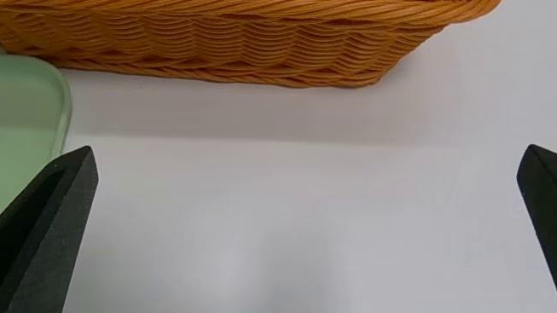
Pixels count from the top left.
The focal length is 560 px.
point (x=127, y=139) distance from viewpoint (inches)	11.9
viewer distance to point (x=334, y=265) (inches)	10.5
point (x=418, y=199) camera range (inches)	11.7
3D dist point (x=93, y=125) to point (x=127, y=139) (inches)	0.9
point-to-point distance point (x=56, y=289)–point (x=334, y=265) (inches)	7.3
camera depth of point (x=351, y=261) (inches)	10.6
distance camera to point (x=56, y=289) (inches)	3.8
